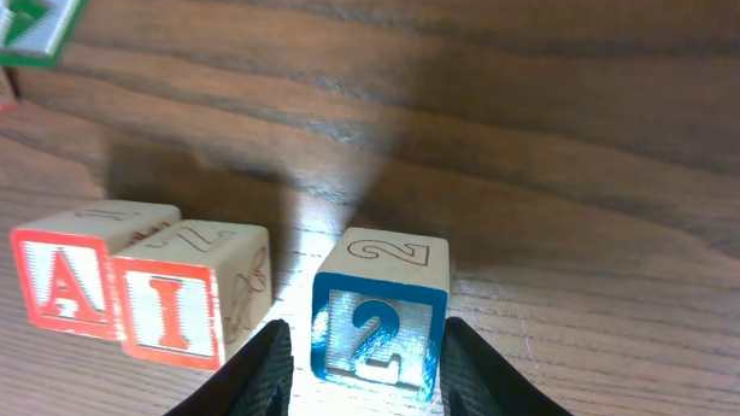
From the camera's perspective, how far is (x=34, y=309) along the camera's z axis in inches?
4.14

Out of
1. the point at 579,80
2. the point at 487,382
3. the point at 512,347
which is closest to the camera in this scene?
the point at 487,382

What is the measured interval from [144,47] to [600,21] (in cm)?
12.0

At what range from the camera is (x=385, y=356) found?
87mm

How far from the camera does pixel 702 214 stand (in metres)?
0.10

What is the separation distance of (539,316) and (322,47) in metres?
0.10

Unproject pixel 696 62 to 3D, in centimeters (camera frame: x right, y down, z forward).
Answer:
(7.3, -3.3, 8.8)

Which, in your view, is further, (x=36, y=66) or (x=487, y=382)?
(x=36, y=66)

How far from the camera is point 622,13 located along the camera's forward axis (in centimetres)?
8.8

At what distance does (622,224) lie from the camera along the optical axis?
0.331 feet

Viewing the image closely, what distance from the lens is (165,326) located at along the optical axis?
0.10 metres

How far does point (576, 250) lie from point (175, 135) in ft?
0.39

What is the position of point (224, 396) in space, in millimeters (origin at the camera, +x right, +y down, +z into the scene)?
(-23, 30, 62)

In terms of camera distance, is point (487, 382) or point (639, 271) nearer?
point (487, 382)

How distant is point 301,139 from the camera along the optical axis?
110 mm

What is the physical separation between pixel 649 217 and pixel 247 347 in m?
0.10

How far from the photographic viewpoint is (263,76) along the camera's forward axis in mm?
107
